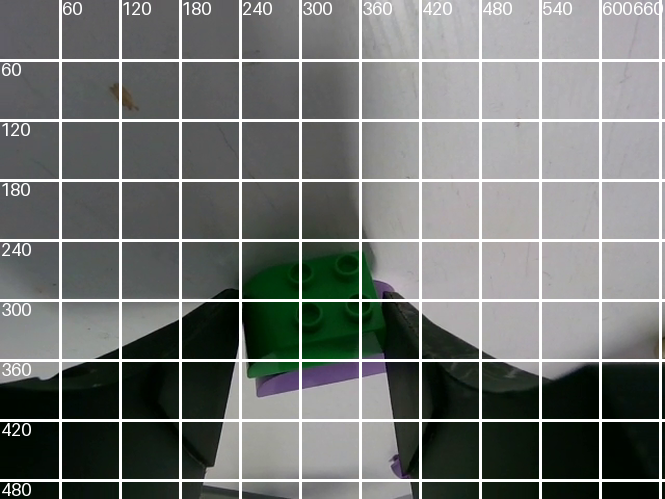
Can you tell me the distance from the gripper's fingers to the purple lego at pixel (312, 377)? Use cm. 2.9 cm
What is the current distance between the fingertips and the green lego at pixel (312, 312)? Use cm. 2.0 cm
